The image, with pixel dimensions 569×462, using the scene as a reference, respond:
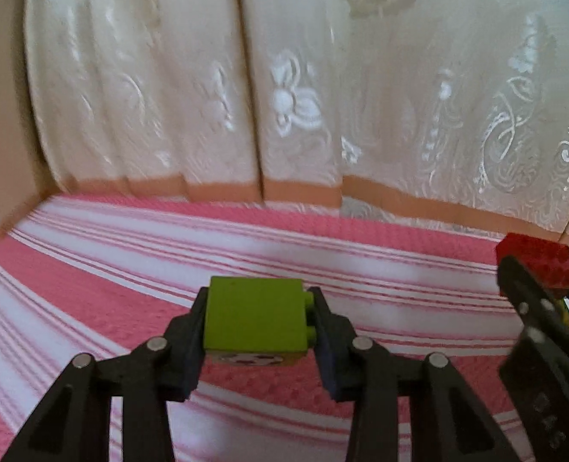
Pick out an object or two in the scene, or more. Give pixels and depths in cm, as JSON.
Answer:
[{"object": "striped cloth", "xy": [138, 268], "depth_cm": 21.6}, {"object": "lime-green toy brick", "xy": [255, 314], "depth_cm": 9.3}]

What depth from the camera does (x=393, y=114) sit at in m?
0.24

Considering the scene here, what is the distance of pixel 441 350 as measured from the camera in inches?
6.25

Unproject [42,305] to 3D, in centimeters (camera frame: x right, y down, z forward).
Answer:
(-22.6, 7.3, 15.9)

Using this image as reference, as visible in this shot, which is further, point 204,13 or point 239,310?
point 204,13

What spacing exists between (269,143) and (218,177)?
3.03 inches

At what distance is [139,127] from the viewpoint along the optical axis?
266 mm

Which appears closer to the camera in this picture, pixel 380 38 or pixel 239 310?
pixel 239 310

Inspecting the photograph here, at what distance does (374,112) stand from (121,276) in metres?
0.30

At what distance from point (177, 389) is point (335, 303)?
15.7cm

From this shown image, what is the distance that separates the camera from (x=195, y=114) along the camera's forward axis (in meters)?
0.24

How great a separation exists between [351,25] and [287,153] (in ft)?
0.53

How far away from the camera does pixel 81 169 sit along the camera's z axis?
1.007 ft

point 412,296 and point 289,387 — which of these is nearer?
point 289,387

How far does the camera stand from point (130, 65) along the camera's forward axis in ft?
0.71

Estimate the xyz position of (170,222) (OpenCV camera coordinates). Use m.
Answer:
(-0.131, -0.010, 0.280)

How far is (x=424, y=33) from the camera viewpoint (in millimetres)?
166

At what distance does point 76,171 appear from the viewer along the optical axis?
309 mm
